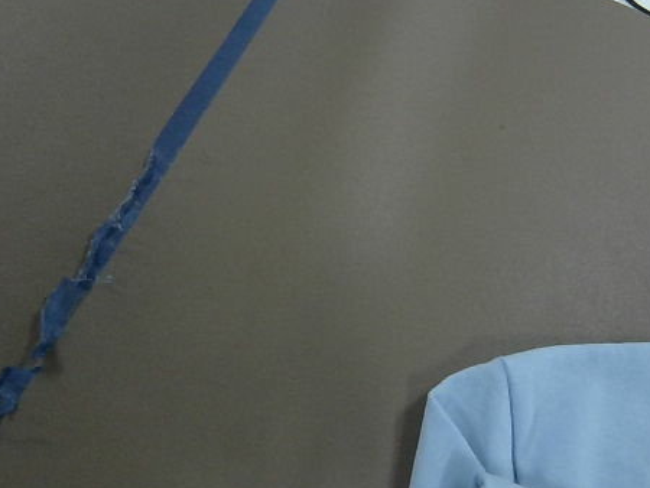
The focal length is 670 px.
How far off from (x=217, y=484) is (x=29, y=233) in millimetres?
106

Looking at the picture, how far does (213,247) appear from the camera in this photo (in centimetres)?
24.5

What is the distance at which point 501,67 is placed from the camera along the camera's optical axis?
311 millimetres

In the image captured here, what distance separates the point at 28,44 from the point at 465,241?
19.0 centimetres

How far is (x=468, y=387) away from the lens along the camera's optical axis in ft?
0.76

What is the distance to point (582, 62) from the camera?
1.059 ft

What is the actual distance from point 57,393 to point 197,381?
0.137ft

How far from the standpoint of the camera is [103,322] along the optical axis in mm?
226

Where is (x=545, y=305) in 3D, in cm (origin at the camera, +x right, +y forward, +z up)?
(8.6, 25.7, -2.4)

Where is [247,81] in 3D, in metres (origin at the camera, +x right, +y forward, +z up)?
(-0.032, 0.280, 0.068)

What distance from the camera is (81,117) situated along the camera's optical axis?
260mm

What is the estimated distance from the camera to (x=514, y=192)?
0.916 ft

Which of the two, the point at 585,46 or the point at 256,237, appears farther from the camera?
the point at 585,46

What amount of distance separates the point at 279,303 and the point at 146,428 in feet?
0.19

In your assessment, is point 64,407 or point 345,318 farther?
point 345,318

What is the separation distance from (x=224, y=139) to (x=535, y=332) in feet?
0.46

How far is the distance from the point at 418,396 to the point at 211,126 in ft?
0.43

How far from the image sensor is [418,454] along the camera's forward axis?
0.22 metres

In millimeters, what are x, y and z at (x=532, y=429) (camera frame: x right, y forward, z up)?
(72, 231, -64)

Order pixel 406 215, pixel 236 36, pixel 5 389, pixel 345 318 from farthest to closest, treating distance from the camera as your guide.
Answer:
pixel 236 36, pixel 406 215, pixel 345 318, pixel 5 389

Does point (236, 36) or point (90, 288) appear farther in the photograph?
point (236, 36)

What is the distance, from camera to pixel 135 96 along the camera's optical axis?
26.8 centimetres

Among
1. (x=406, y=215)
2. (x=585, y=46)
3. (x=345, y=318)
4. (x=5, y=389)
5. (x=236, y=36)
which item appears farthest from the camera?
(x=585, y=46)
